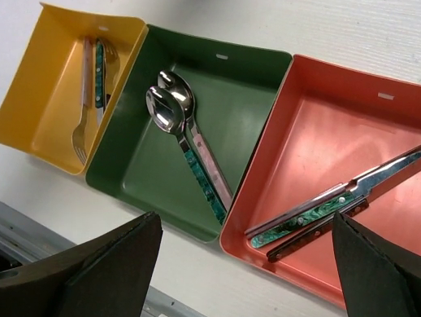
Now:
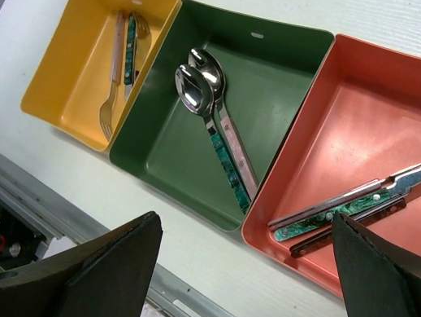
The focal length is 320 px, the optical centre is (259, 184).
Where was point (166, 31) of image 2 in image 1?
[135, 55]
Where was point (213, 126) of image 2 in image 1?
[186, 143]
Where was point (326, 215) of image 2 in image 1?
[297, 220]
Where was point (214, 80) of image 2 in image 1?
[184, 99]
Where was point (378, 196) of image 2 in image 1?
[343, 199]
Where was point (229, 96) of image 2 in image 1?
[199, 114]
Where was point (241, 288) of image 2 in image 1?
[224, 296]
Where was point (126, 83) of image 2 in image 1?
[97, 107]
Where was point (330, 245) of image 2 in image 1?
[304, 247]
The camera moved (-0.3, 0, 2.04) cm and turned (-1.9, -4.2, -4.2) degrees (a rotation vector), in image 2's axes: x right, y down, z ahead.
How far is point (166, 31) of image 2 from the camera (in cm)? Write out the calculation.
Same point in image 1: (135, 55)
Lens distortion: small
With the camera's turn undone = (135, 55) rotated by (1.9, 4.2, 4.2) degrees = (170, 38)
Shift in y = 38 - 31 = 7 px, too small to triangulate
Depth by eye ~ 35.2 cm
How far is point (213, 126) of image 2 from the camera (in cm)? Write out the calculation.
Same point in image 1: (186, 143)
Lens distortion: small
With the camera's turn undone = (186, 143) rotated by (1.9, 4.2, 4.2) degrees = (214, 128)
Shift in y = 128 - 126 = 2 px, too small to triangulate
Depth by eye ~ 36.7 cm
